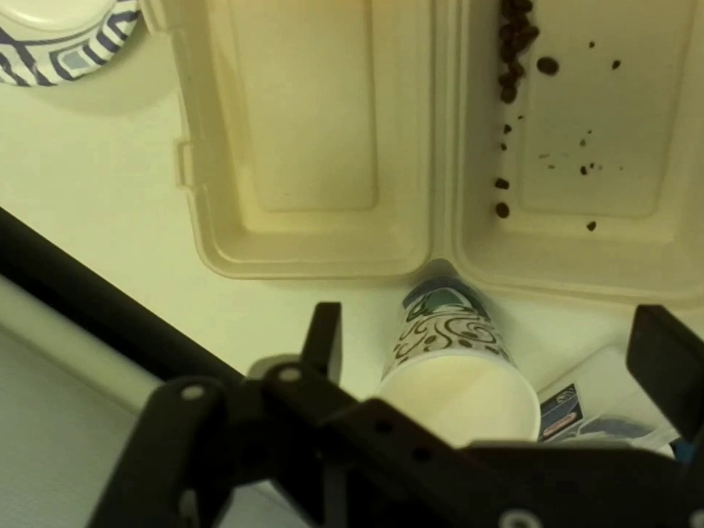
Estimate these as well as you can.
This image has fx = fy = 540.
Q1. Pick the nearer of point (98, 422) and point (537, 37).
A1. point (537, 37)

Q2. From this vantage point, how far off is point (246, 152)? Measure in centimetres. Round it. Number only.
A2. 34

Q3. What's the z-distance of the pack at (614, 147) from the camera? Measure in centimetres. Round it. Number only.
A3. 30

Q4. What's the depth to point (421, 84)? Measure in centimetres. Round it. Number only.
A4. 29

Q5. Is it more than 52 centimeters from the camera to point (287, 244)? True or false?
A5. false

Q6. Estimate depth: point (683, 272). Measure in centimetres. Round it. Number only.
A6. 29

